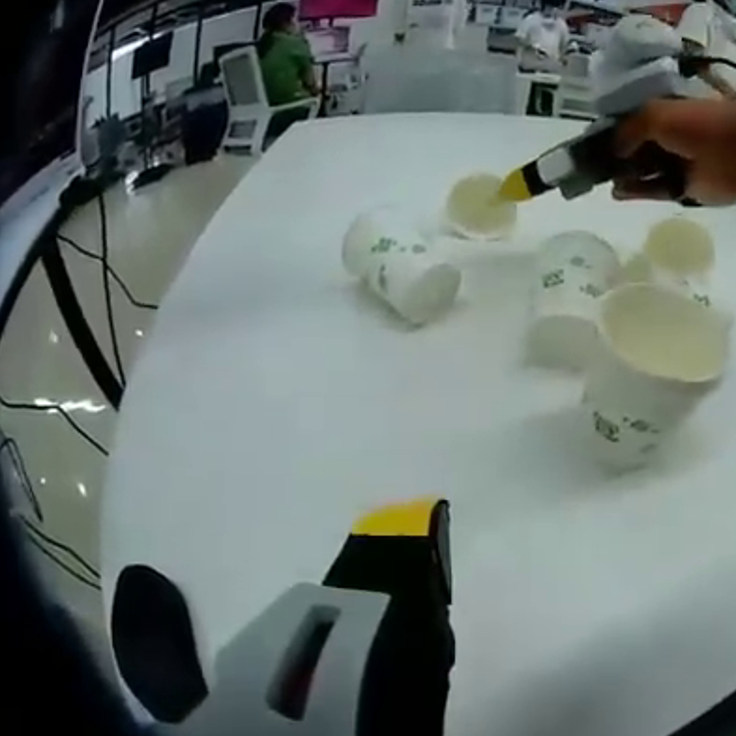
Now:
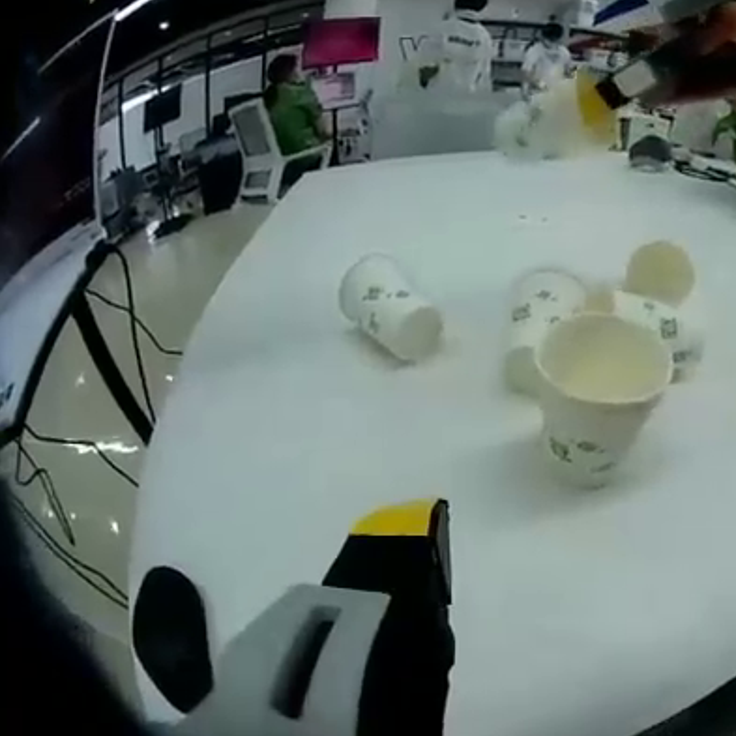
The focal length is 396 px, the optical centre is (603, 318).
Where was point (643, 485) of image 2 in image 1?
[676, 466]
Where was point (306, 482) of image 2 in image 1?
[305, 459]
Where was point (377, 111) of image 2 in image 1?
[369, 67]
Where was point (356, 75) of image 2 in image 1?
[352, 30]
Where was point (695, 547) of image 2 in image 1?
[729, 529]
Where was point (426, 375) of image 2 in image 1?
[439, 340]
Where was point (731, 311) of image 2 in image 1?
out of view
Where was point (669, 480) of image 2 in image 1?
[700, 461]
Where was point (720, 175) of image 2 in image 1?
hidden
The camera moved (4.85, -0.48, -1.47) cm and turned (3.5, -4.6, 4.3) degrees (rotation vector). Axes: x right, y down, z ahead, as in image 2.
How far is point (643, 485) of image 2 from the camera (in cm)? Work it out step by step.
Same point in image 1: (676, 466)
Lens distortion: too large to triangulate
Estimated depth ≈ 25.0 cm
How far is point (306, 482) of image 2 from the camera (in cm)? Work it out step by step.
Same point in image 1: (305, 459)
Lens distortion: too large to triangulate
Estimated depth ≈ 20.0 cm
